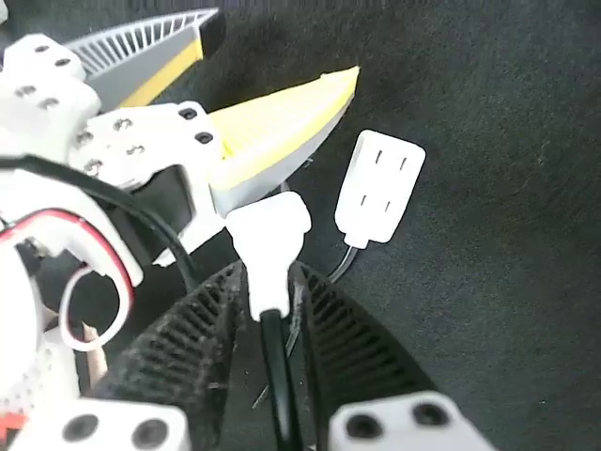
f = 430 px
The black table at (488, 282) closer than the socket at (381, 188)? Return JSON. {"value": false}
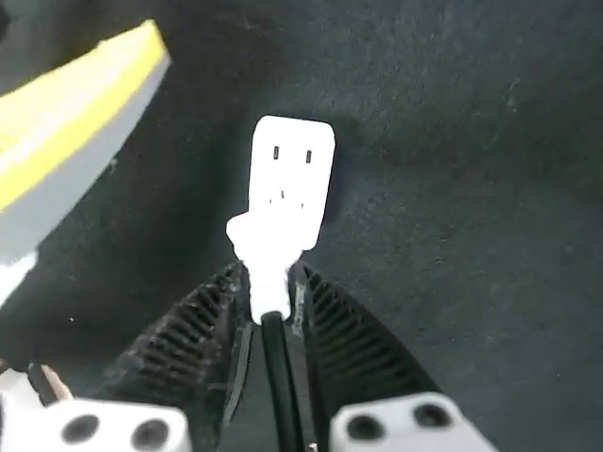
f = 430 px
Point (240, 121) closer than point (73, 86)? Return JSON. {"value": false}
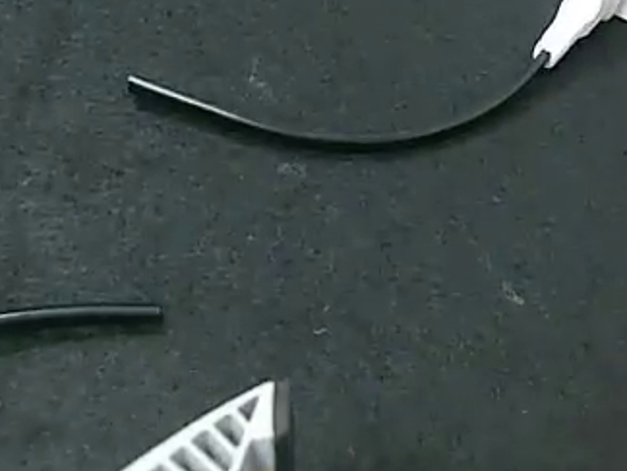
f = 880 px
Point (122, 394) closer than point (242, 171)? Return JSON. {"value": true}
